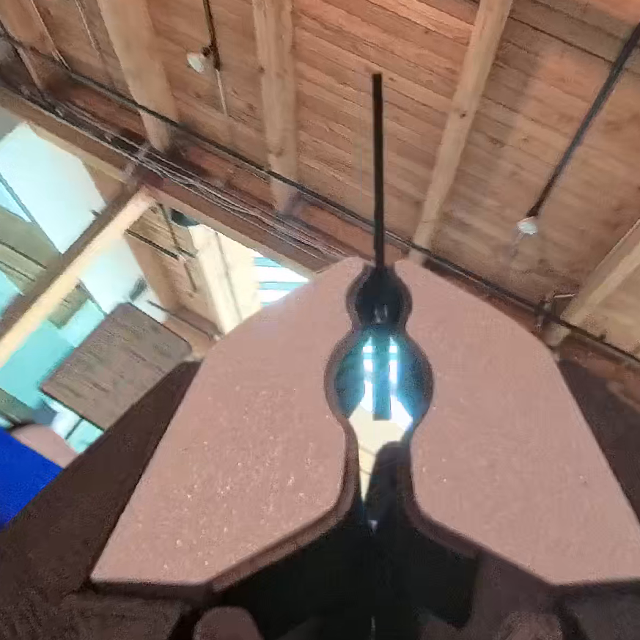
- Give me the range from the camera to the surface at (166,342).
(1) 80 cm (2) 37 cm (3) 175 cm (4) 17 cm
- (3) 175 cm
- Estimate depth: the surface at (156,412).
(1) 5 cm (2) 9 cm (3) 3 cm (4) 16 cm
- (2) 9 cm
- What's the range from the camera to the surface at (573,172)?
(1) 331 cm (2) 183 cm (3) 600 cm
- (1) 331 cm
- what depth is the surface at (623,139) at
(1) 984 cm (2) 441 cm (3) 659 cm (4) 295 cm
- (4) 295 cm
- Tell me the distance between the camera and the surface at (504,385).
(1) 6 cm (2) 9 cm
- (2) 9 cm
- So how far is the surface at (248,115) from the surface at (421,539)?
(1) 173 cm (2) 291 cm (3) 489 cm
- (3) 489 cm
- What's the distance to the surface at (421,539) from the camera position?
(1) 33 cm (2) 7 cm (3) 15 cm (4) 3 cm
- (2) 7 cm
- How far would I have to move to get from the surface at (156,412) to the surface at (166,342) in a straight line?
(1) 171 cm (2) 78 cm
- (1) 171 cm
